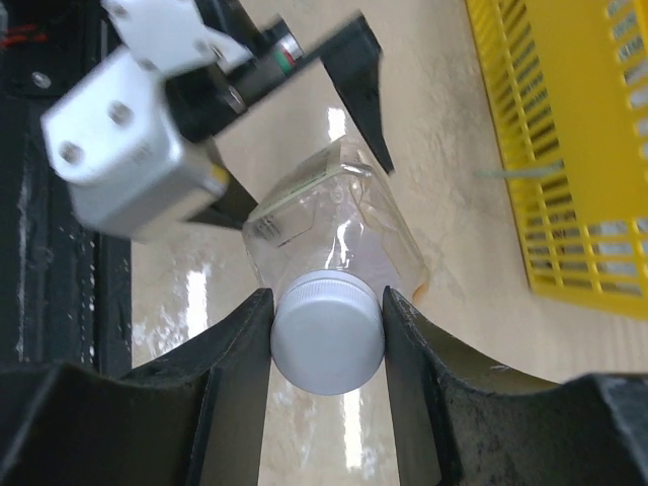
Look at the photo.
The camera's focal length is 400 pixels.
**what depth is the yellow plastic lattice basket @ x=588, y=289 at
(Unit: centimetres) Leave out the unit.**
32.9

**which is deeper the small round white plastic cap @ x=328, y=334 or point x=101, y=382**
small round white plastic cap @ x=328, y=334

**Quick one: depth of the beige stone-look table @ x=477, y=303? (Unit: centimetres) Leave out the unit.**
42.4

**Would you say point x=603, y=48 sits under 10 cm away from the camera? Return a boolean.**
false

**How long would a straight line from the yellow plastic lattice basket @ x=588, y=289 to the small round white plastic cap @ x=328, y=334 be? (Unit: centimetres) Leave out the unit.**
29.3

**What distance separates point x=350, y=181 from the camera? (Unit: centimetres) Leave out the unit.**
19.4

